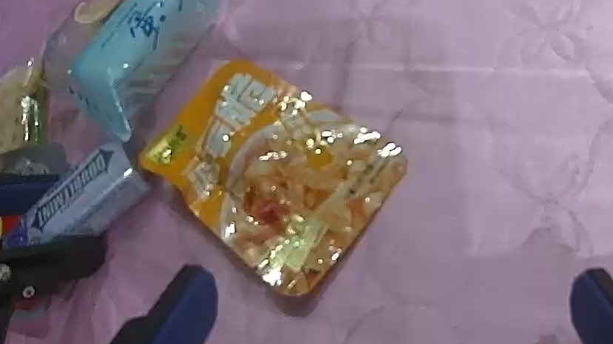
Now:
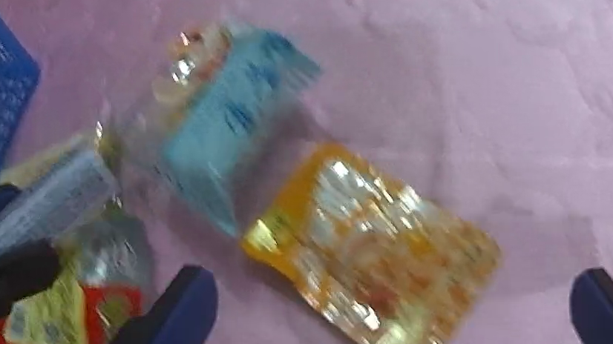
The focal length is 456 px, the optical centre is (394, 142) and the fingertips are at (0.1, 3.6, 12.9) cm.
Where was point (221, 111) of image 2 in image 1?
[128, 22]
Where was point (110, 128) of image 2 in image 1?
[41, 62]
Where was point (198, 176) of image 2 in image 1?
[100, 86]
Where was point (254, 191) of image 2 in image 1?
[159, 108]
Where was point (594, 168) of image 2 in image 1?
[518, 75]
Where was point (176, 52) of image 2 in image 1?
out of view
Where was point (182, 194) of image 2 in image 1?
[89, 111]
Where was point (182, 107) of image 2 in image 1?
[95, 25]
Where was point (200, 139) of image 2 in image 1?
[105, 49]
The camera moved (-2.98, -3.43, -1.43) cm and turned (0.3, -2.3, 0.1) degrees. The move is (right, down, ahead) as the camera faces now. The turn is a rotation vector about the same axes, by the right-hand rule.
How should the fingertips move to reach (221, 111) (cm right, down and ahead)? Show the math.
In image 1: (128, 22)
Lens distortion: too large to triangulate
Depth ≈ 17.5 cm
Right of the camera ≈ -7.0 cm
Down from the camera ≈ -1.3 cm
Offset = (right, down, depth) - fingertips = (-7.0, -1.3, 17.5) - (0.1, 3.6, 12.9) = (-7.1, -4.9, 4.6) cm
Between the fingers? no
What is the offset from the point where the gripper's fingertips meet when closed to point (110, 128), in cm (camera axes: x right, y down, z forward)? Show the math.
In image 1: (41, 62)
Lens distortion: too large to triangulate
Depth ≈ 21.1 cm
Right of the camera ≈ -15.3 cm
Down from the camera ≈ -0.8 cm
Offset = (right, down, depth) - fingertips = (-15.3, -0.8, 21.1) - (0.1, 3.6, 12.9) = (-15.4, -4.4, 8.2) cm
Between the fingers? no
